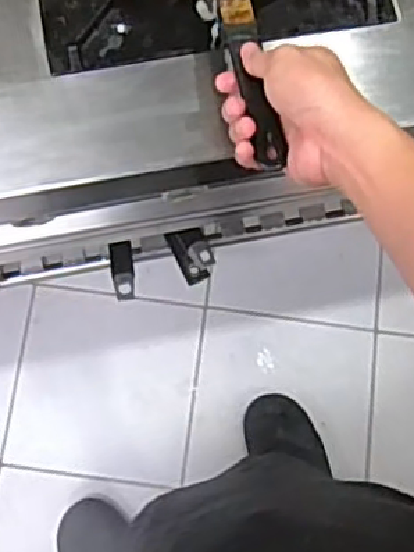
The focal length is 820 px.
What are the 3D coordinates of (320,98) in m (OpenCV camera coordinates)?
(0.070, -0.111, 0.499)

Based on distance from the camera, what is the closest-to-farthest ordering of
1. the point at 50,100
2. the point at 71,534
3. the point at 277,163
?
the point at 277,163 → the point at 50,100 → the point at 71,534

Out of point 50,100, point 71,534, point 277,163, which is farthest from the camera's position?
point 71,534

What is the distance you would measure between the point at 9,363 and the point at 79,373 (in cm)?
12.2

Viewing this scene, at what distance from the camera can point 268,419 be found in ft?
4.699

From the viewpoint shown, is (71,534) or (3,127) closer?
(3,127)

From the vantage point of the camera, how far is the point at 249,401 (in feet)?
4.730

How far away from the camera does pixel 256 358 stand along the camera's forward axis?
1.456m

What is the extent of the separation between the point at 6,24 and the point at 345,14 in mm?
291

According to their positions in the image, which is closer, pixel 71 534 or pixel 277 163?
pixel 277 163

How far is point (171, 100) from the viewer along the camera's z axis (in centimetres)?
66.8

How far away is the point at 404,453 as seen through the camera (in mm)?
1427

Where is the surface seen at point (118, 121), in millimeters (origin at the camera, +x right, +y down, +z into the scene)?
(-73, -128, 665)

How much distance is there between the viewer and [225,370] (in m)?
1.447

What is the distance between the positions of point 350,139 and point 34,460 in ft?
3.508

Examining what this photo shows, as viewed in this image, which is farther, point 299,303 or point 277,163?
point 299,303

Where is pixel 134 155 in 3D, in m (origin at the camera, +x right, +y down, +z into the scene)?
(-0.060, -0.100, 0.669)

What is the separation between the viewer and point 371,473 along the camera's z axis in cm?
143.4

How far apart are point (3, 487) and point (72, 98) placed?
92.2 centimetres

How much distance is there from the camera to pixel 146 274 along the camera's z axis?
4.754 ft

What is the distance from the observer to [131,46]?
2.188 ft

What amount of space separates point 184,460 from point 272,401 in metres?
0.180

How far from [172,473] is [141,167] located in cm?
85.8
